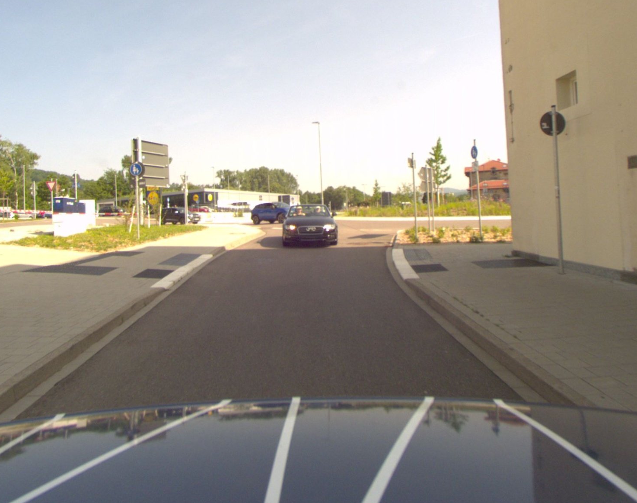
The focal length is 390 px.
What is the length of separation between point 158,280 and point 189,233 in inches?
367

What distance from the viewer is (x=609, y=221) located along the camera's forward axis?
614 cm

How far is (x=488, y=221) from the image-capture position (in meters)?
23.1

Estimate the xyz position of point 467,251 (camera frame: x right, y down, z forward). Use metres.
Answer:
(4.17, -0.06, 11.52)

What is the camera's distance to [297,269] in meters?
9.60

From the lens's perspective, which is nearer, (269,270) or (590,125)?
(590,125)

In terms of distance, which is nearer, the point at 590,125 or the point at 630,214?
the point at 630,214

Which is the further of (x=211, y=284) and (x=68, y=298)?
(x=211, y=284)

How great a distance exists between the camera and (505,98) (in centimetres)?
851

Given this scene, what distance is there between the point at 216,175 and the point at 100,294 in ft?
210

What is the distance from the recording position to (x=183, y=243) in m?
13.6

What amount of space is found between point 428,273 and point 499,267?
1.47 metres

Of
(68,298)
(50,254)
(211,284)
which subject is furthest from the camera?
(50,254)

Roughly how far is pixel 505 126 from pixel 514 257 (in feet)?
9.40

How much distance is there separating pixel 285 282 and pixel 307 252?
415 cm

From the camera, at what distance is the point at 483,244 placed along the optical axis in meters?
12.3

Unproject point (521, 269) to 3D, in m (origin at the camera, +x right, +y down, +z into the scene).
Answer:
(4.09, 0.30, 8.35)

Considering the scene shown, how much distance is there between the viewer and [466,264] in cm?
909

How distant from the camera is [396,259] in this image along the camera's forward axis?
10.6m

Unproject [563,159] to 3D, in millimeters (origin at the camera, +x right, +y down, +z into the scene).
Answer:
(4218, -1630, 6922)

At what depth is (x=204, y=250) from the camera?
12.0m

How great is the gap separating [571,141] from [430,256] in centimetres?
458

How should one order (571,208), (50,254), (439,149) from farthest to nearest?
(439,149) → (50,254) → (571,208)
